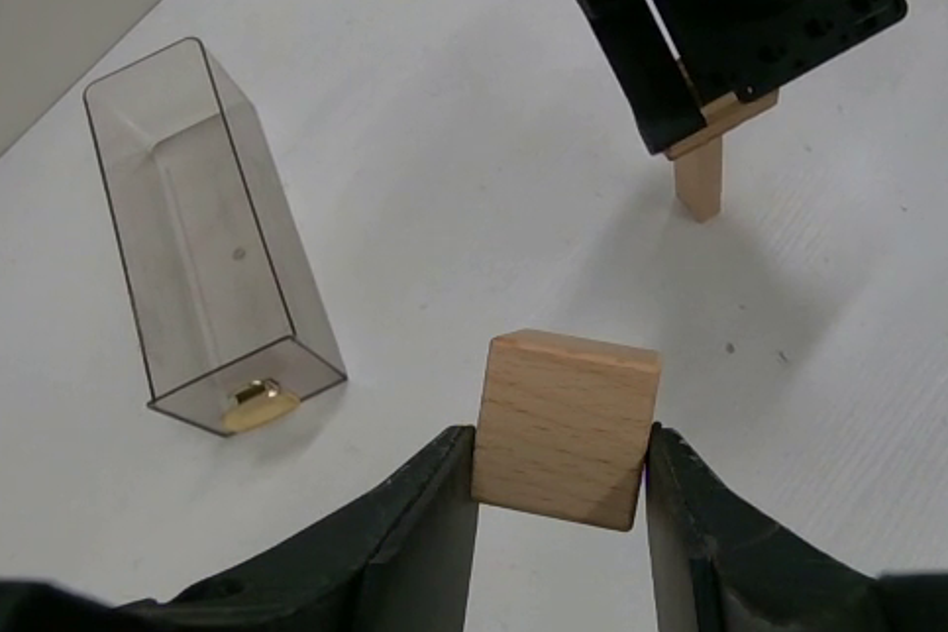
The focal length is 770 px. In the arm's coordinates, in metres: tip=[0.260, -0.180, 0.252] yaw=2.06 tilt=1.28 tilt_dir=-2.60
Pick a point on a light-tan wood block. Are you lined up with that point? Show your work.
Light-tan wood block: at (568, 399)
Going straight down, the gripper lands at: (558, 443)
Offset right in the picture: about 0.004 m
Offset up in the picture: about 0.005 m
Picture right, in the arm's axes = (cos(yaw), sin(yaw)) = (cos(2.06), sin(2.06)) = (-0.470, 0.883)
Picture up, in the arm's axes = (-sin(yaw), cos(yaw)) = (-0.883, -0.470)
Move = offset right * picture right + offset up * picture up = 0.004 * (-0.470, 0.883) + 0.005 * (-0.883, -0.470) = (-0.006, 0.001) m
New position = tip + move = (0.260, -0.180) + (-0.006, 0.001) = (0.254, -0.179) m
Distance to move = sqrt((-0.006)^2 + 0.001^2) = 0.006 m
Lined up (within 0.02 m)? 0.006 < 0.02, so yes
